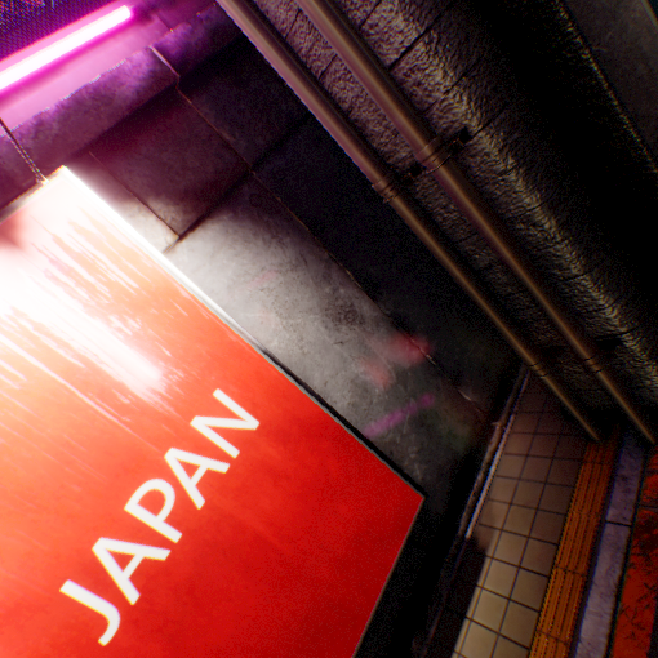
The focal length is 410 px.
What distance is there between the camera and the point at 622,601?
145 inches

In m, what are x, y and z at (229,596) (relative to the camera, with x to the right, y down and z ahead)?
(-0.77, 2.06, 3.08)

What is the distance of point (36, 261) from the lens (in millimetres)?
2815

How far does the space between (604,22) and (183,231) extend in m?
4.01

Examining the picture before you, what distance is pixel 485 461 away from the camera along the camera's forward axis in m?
5.65

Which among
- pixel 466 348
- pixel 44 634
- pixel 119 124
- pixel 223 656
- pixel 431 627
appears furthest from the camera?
pixel 466 348

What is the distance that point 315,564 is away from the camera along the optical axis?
11.5 feet

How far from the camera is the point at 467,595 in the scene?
4.63 m

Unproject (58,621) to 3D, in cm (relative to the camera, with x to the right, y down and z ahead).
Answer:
(-173, 187, 251)

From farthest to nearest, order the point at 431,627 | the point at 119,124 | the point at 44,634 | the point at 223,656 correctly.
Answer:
1. the point at 431,627
2. the point at 119,124
3. the point at 223,656
4. the point at 44,634

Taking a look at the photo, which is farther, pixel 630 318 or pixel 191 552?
pixel 630 318

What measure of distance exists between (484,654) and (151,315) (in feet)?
15.0

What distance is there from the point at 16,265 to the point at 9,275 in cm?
8

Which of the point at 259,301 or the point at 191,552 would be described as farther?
the point at 259,301

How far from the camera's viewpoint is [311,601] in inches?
135

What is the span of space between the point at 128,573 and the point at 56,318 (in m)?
1.85

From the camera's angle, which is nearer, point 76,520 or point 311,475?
point 76,520

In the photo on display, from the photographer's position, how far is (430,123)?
348cm

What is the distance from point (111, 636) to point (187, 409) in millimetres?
1561

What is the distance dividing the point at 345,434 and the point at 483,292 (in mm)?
1932

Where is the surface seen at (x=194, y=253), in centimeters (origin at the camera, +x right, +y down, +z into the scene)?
(-136, -75, 412)

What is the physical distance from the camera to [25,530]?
2.51 metres

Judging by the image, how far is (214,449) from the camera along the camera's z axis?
323 centimetres
